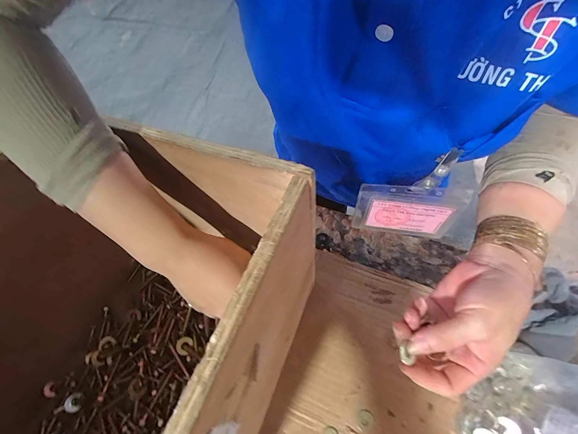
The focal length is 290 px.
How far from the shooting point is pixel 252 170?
0.22 meters

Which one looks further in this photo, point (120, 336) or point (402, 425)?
point (120, 336)

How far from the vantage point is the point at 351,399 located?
1.078 ft

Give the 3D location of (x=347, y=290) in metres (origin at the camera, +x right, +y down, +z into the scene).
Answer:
(0.082, 0.101, 0.400)

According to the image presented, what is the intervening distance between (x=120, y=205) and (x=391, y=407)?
0.34 m

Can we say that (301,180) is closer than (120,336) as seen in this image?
Yes

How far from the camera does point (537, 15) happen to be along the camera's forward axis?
0.17 metres

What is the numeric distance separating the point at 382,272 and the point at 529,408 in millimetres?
205

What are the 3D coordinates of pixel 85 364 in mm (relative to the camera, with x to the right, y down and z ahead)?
(-244, 178, 346)

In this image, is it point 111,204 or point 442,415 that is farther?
point 442,415

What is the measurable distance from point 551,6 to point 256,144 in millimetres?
1768

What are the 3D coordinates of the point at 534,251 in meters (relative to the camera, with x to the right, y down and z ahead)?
(0.210, 0.029, 0.247)

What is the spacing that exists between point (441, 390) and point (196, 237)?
235mm

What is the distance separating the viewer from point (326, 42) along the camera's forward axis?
0.677 feet

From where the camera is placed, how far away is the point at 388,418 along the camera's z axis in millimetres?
318

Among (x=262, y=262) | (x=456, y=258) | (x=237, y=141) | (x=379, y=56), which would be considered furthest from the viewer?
(x=237, y=141)

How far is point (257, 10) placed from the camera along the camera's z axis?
8.57 inches

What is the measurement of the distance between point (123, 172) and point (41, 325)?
0.23m

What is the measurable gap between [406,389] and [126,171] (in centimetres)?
36.7

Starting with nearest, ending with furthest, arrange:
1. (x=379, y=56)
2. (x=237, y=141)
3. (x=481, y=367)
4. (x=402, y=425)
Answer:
(x=379, y=56) < (x=481, y=367) < (x=402, y=425) < (x=237, y=141)

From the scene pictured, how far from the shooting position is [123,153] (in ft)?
0.75

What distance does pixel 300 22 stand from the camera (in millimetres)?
206

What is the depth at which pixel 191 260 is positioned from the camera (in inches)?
9.64
